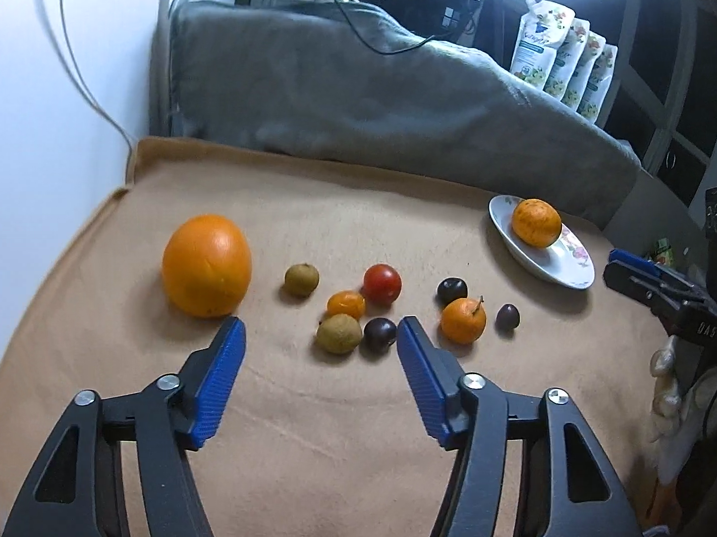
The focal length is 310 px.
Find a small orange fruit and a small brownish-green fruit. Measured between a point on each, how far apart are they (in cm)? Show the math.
Small orange fruit: at (464, 319), depth ≈ 20.4 cm
Small brownish-green fruit: at (340, 333), depth ≈ 18.9 cm
Gap in the image plane ≈ 9.4 cm
Depth gap = 20.4 - 18.9 = 1.5 cm
Total distance = √(gap in the image plane² + depth gap²) = √(9.4² + 1.5²) = 9.5 cm
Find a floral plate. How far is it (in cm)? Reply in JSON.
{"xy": [565, 264], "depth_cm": 31.3}
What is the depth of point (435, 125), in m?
0.323
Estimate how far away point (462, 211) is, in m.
0.363
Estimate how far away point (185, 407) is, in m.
0.070
